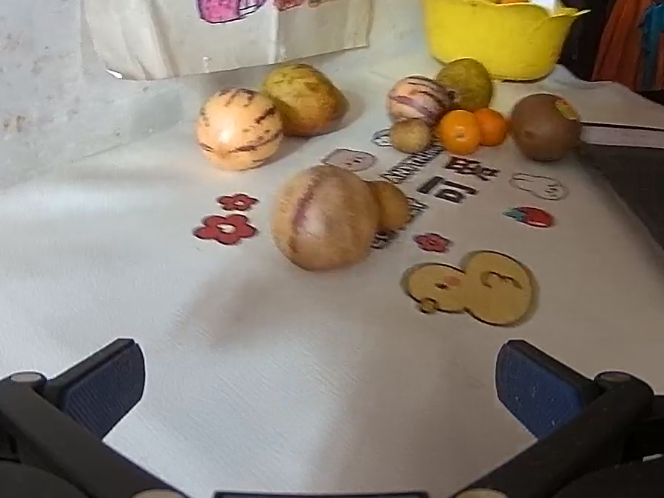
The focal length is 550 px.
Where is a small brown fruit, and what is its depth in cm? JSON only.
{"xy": [391, 204], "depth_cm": 27.7}
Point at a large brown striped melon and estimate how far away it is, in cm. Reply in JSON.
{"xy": [323, 218], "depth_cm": 23.5}
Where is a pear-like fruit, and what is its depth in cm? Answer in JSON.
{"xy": [303, 98], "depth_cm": 37.4}
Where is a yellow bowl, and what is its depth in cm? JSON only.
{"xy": [493, 34], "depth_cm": 56.1}
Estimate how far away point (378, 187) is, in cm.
27.9
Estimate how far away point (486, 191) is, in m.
0.34
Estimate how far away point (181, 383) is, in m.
0.18
